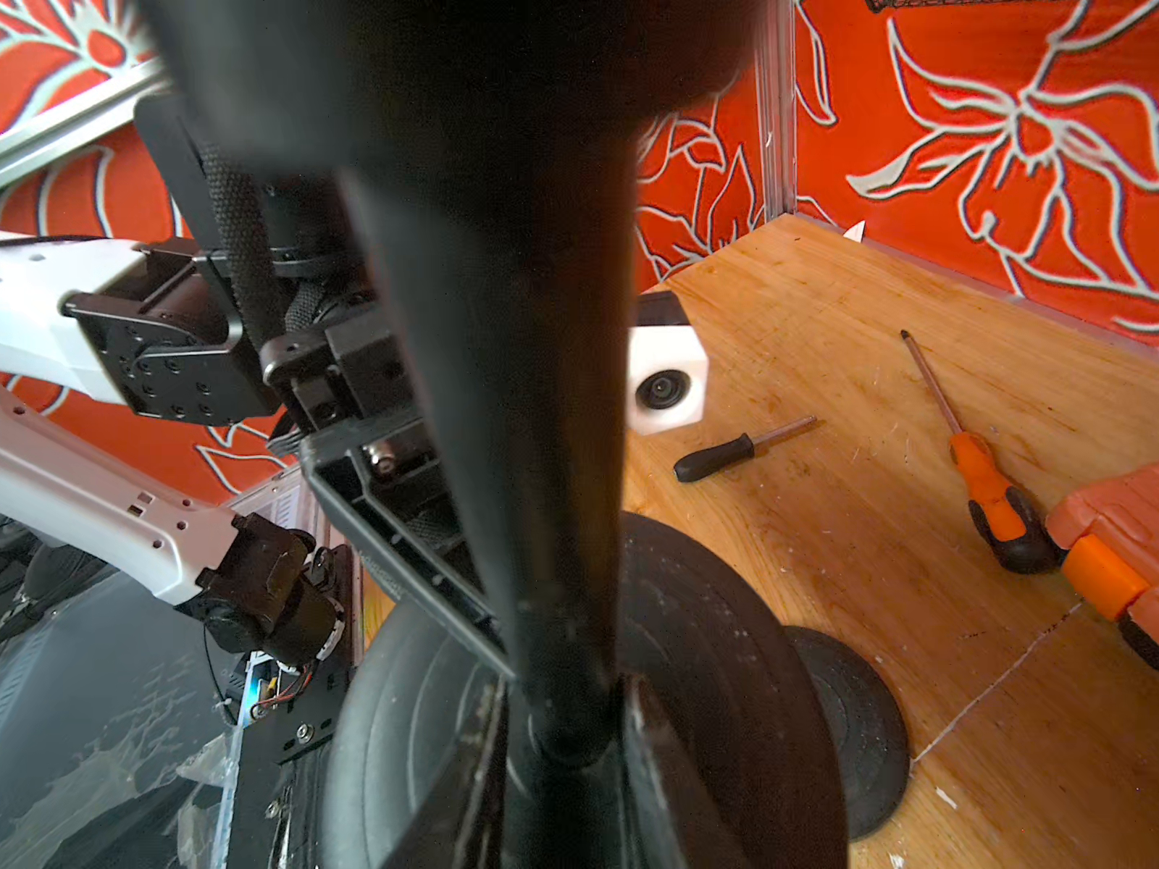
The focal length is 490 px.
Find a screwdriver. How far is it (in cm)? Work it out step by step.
Location: (716, 457)
Endpoints: (675, 473), (816, 420)
Apparent span = √((816 − 675)² + (473 − 420)²) = 151 px
Physical span ≈ 14.4 cm
Depth = focal length × physical span / apparent span = 490 × 14.4 / 151 = 46.7 cm
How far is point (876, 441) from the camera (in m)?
0.435
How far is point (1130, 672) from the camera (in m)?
0.281
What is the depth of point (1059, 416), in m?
0.394
